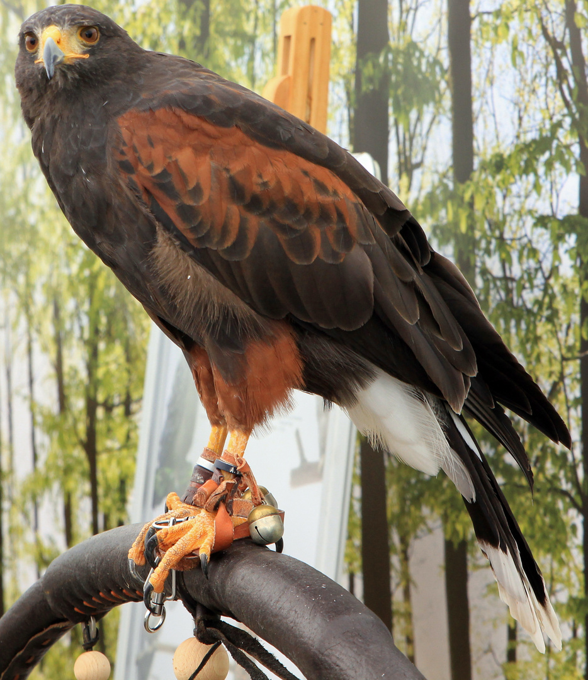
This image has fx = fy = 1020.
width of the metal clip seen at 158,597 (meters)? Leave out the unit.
0.019
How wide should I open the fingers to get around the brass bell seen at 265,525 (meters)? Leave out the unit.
0.021
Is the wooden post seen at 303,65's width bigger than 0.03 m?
Yes
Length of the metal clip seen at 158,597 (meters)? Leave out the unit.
0.068
